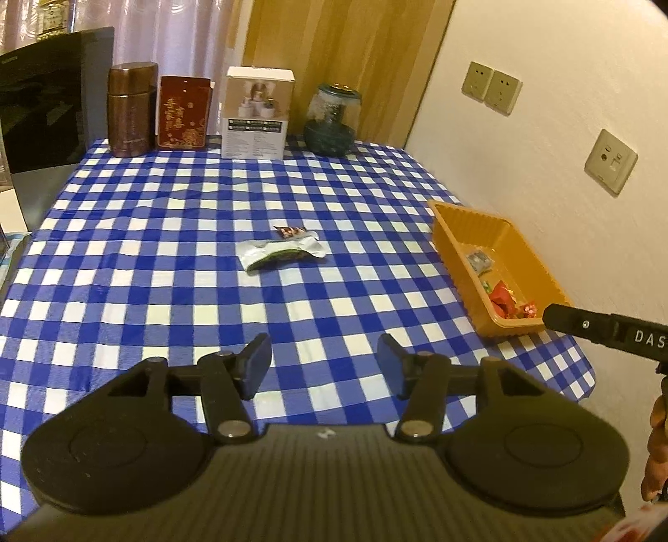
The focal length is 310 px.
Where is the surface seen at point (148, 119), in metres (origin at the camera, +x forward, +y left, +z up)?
(0.524, 0.368, 0.301)

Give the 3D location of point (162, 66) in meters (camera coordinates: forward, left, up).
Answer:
(1.123, 0.780, 0.950)

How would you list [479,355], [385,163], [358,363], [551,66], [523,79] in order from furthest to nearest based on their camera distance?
[385,163] > [523,79] > [551,66] > [479,355] > [358,363]

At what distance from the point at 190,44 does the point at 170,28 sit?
0.14 meters

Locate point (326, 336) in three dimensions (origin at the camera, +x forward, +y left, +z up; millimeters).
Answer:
(345, -2, -83)

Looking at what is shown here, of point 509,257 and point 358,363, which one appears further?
point 509,257

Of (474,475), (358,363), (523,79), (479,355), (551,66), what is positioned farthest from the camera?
(523,79)

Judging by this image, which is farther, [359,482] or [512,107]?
[512,107]

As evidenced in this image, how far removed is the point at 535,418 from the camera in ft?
0.18

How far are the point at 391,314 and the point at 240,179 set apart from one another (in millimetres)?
371

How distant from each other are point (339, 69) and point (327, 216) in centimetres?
42.7

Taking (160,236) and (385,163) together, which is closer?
(160,236)

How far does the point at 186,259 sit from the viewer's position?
38.0 cm

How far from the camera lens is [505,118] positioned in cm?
54.3

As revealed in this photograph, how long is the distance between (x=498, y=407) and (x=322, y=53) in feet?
2.56

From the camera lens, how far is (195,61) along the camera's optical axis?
3.770ft

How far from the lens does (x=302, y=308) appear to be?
36.9 centimetres

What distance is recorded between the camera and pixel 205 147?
2.077 feet

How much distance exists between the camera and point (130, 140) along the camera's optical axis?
0.52 meters

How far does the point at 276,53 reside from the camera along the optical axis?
59.4 cm

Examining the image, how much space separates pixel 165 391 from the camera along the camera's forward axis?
0.236ft

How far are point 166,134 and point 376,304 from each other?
0.54 m

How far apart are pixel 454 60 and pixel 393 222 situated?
51.6 centimetres
